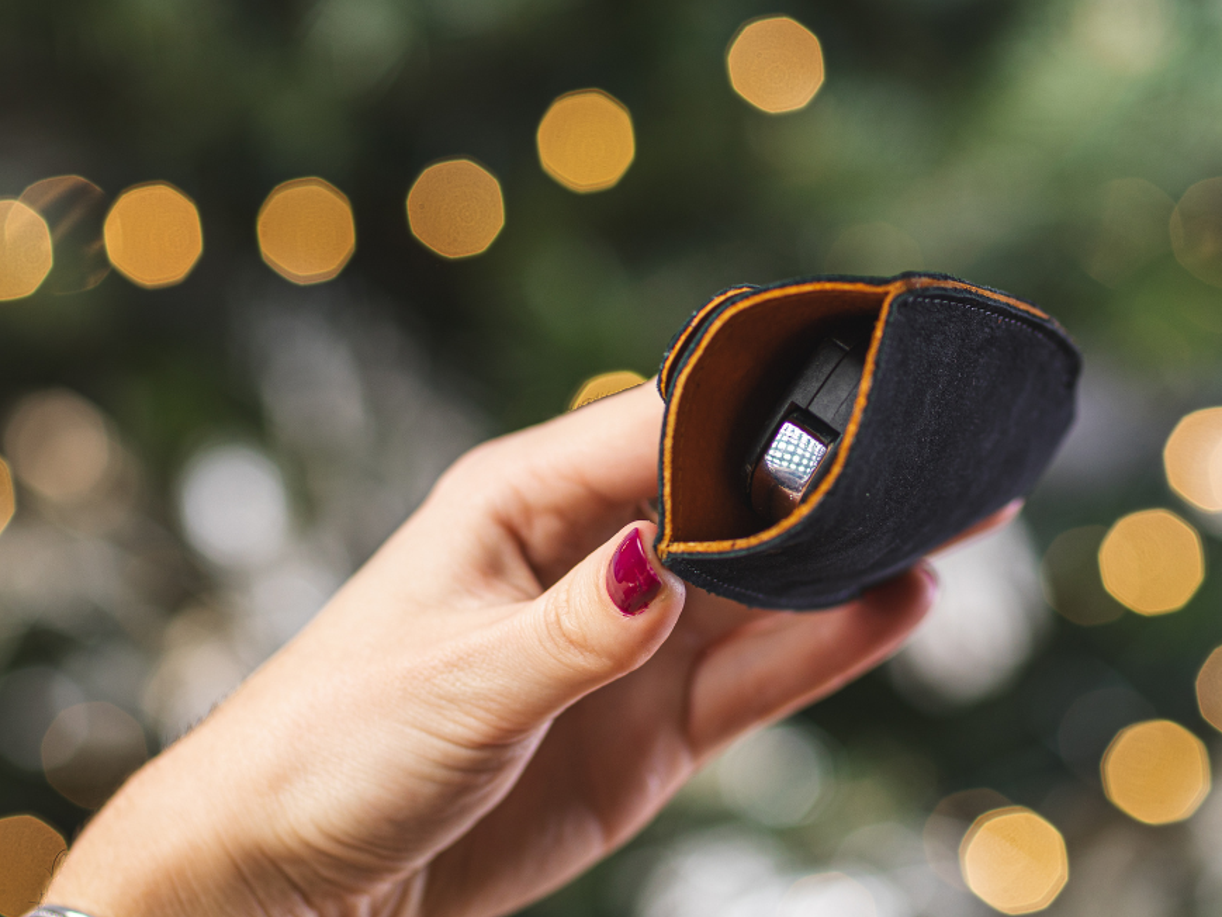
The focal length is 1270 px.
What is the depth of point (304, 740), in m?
0.26
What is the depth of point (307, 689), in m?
0.26
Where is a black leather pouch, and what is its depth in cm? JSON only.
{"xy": [890, 450], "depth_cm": 20.7}
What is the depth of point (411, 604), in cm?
26.8
